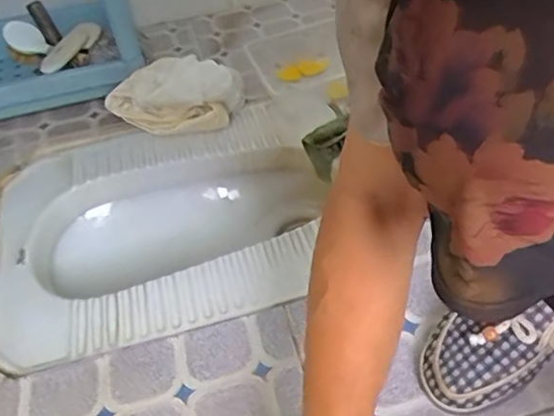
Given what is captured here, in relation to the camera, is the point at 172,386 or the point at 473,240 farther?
the point at 172,386

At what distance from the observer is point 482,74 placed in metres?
0.168

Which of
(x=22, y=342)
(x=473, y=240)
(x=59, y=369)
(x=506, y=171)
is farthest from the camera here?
(x=22, y=342)

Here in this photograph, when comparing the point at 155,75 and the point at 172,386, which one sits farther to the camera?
the point at 155,75

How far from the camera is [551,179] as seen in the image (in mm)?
173

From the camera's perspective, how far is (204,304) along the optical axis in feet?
1.946

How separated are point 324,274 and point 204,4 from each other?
838 mm

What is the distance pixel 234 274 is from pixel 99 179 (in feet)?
0.909

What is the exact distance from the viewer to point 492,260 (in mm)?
221

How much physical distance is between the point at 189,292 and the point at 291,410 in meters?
0.182

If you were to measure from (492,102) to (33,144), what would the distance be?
79.0 centimetres

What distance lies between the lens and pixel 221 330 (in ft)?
1.835

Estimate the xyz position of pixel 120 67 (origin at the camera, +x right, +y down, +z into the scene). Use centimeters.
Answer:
(-23.7, -21.2, 83.4)

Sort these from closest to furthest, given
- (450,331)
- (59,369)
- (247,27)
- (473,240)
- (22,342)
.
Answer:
1. (473,240)
2. (450,331)
3. (59,369)
4. (22,342)
5. (247,27)

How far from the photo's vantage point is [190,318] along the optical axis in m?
0.584

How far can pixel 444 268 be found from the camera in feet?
0.808

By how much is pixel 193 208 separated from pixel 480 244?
658 mm

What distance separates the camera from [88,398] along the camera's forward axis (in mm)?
525

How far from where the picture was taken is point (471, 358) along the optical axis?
46.6 cm

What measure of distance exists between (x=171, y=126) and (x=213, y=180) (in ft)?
0.340

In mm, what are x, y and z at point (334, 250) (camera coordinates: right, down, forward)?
(41, 30, 389)

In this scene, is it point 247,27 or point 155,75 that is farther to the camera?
point 247,27

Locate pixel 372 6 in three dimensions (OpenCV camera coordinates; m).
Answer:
(0.049, -0.103, 0.277)
